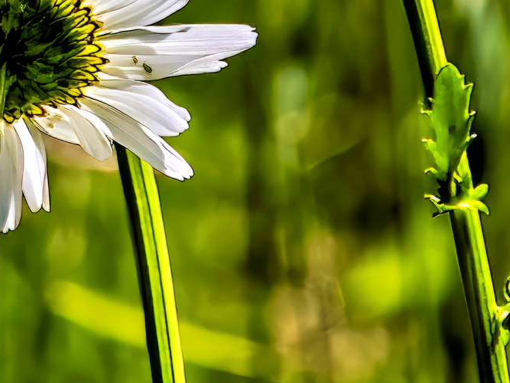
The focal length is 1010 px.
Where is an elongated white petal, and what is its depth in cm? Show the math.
Position in the image: (173, 50)
Opposite edges: (104, 57), (255, 40)
Span in the image = √((255 − 104)² + (57 − 40)²) = 152 px
Real span ≈ 1.4 cm
Depth = focal length × real span / span in the image = 1010 × 1.4 / 152 = 9.3 cm
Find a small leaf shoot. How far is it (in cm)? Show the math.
Position in the image: (453, 144)
Opposite edges: (447, 64), (457, 208)
Span in the image = √((457 − 447)² + (208 − 64)²) = 144 px
Real span ≈ 1.2 cm
Depth = focal length × real span / span in the image = 1010 × 1.2 / 144 = 8.4 cm
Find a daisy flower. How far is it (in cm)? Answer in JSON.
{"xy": [1, 8], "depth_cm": 9.9}
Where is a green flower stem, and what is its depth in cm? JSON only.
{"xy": [158, 320], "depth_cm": 8.8}
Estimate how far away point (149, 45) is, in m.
0.095
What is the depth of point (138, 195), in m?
0.090
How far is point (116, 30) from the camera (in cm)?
9.6
